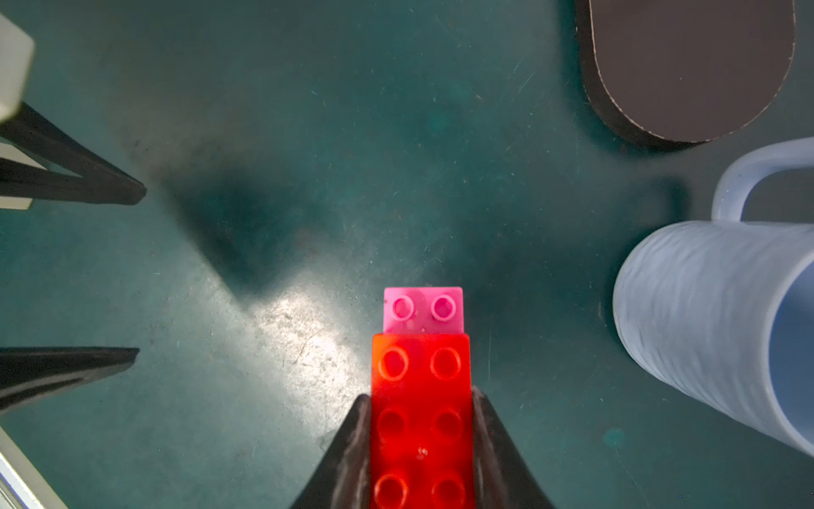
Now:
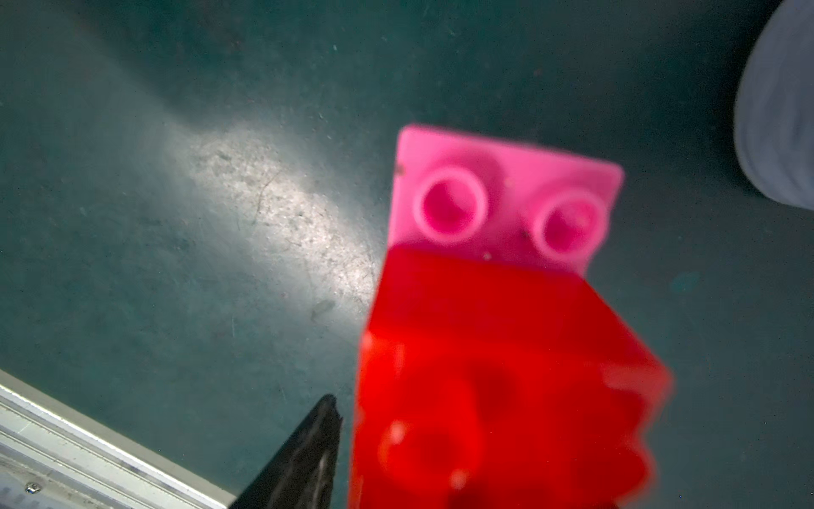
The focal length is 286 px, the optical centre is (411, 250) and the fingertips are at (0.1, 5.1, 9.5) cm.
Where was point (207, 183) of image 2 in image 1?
[271, 332]
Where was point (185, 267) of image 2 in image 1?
[233, 393]
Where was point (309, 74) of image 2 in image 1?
[354, 273]
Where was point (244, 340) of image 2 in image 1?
[260, 462]
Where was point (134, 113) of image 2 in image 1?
[231, 297]
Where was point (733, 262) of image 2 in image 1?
[646, 422]
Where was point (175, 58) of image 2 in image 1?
[275, 259]
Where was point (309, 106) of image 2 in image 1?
[350, 291]
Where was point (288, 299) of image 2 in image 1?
[305, 426]
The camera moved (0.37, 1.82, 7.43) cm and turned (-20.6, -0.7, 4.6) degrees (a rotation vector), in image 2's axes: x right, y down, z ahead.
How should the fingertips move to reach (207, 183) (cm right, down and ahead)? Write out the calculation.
In image 1: (271, 332)
Lens distortion: small
Without the rotation = (271, 332) rotated by (20.6, 0.7, -4.6) degrees = (284, 237)
Shift in x = 284 - 207 = 77 px
Pixels from centre = 284 - 411 = -127 px
Depth = (focal length * move right - pixels from centre * move ahead) / shift = (286 * 0.37 - (-127) * 7.43) / 77 = (105.82 - (-943.61)) / 77 = 1049.43 / 77 = 13.6 cm
Right of the camera ~ -9.8 cm
Down from the camera ~ -3.0 cm
Offset = (right, down, depth) - fingertips = (-9.8, -3.0, 13.6) - (0.1, 5.1, 9.5) = (-9.9, -8.1, 4.1) cm
Between the fingers? no
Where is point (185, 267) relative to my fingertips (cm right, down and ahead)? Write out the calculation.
In image 1: (233, 393)
Lens distortion: small
Without the rotation = (233, 393) rotated by (20.6, 0.7, -4.6) degrees = (263, 291)
Shift in x = 263 - 185 = 78 px
Pixels from centre = 263 - 411 = -148 px
Depth = (focal length * move right - pixels from centre * move ahead) / shift = (286 * 0.37 - (-148) * 7.43) / 78 = (105.82 - (-1099.64)) / 78 = 1205.46 / 78 = 15.5 cm
Right of the camera = (x - centre x) * depth / focal length = (185 - 411) * 15.5 / 286 = -12.2 cm
Down from the camera = (y - centre y) * depth / focal length = (267 - 250) * 15.5 / 286 = 0.9 cm
Offset = (right, down, depth) - fingertips = (-12.2, 0.9, 15.5) - (0.1, 5.1, 9.5) = (-12.3, -4.2, 6.0) cm
Between the fingers? no
